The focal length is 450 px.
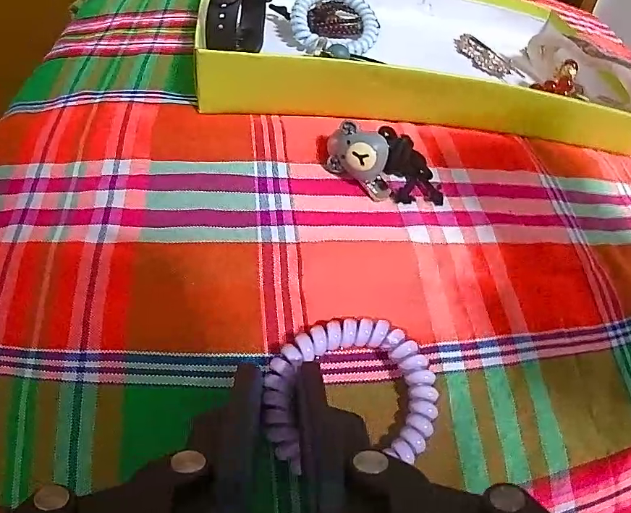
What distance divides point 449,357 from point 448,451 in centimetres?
3.2

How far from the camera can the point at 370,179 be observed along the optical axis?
0.176 metres

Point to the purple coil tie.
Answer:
(402,367)

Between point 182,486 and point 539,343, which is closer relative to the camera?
point 182,486

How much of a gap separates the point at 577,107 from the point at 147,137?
8.77 inches

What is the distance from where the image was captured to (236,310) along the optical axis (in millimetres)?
141

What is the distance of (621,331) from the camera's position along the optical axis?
158 mm

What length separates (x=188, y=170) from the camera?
0.172m

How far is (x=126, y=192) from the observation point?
16.1 cm

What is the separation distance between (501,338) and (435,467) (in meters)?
0.054

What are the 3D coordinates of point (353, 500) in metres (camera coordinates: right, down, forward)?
(0.008, 0.045, 0.074)

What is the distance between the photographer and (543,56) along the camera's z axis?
25.5 centimetres

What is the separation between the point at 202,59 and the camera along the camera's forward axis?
0.172 meters

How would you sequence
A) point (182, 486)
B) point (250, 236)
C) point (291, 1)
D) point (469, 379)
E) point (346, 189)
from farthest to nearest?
point (291, 1), point (346, 189), point (250, 236), point (469, 379), point (182, 486)

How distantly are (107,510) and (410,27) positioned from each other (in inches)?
12.46

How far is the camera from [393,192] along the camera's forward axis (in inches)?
7.17

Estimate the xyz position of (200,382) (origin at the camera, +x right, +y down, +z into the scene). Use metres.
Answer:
(-0.034, 0.037, 0.125)

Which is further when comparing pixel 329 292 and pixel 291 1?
pixel 291 1
